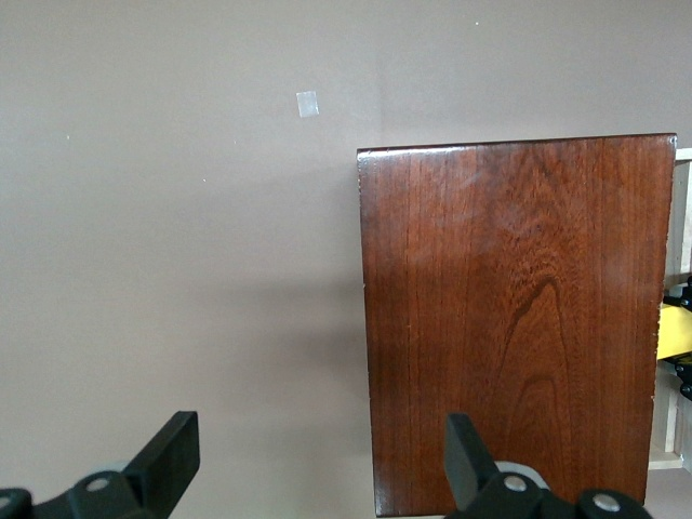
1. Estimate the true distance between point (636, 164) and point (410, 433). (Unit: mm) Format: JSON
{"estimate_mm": 295}
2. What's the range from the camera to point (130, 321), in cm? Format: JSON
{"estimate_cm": 58.2}
